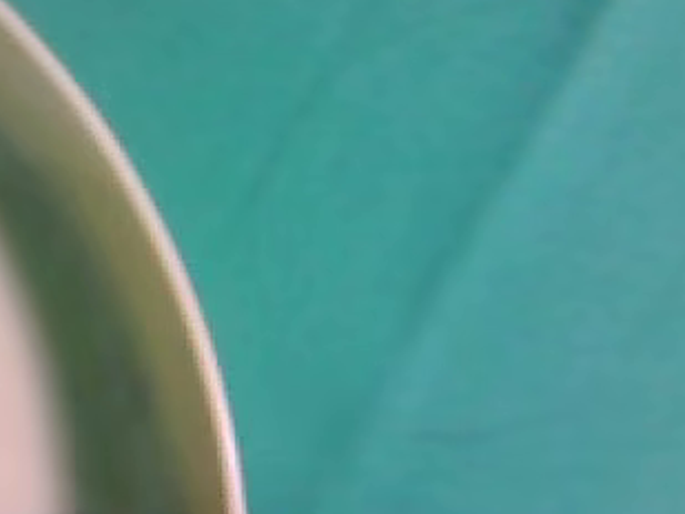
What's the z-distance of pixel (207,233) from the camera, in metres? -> 0.15 metres
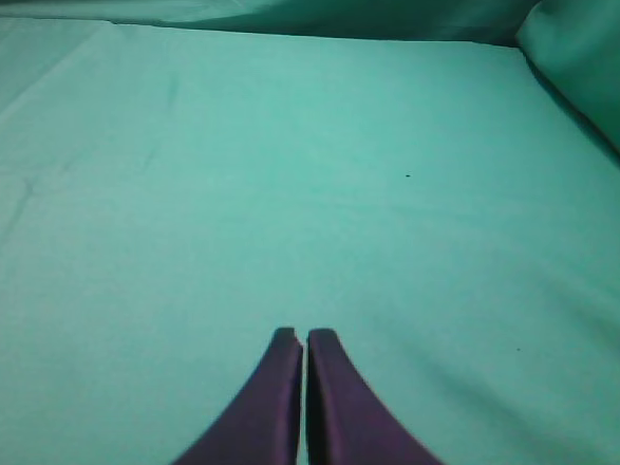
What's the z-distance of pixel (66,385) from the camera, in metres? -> 0.25 metres
